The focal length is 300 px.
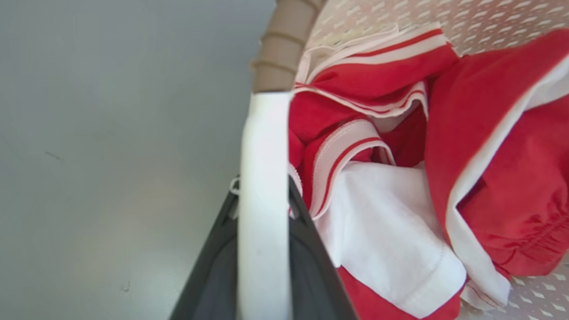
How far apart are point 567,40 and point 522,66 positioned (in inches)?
0.71

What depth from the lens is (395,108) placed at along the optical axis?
0.163 m

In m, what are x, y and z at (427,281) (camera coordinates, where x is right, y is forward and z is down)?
(0.071, 0.152, 0.060)

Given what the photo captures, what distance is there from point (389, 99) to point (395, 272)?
9.1 cm

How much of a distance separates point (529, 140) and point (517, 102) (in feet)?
0.101

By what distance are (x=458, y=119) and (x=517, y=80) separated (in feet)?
0.086

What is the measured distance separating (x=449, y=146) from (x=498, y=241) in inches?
2.72

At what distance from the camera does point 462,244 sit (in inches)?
6.01

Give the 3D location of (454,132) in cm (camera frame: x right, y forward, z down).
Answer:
(7.8, 14.4, -1.3)

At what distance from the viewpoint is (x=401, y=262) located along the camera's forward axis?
155 mm

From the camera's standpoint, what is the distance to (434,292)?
154mm

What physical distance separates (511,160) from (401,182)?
2.03 inches

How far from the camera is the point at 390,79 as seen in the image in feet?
0.517

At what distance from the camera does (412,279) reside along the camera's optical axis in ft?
0.509

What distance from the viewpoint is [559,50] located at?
0.412 feet

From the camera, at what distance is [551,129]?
14.3cm

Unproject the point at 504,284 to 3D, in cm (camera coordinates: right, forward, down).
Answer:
(13.3, 18.8, 7.6)

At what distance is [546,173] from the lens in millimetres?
148
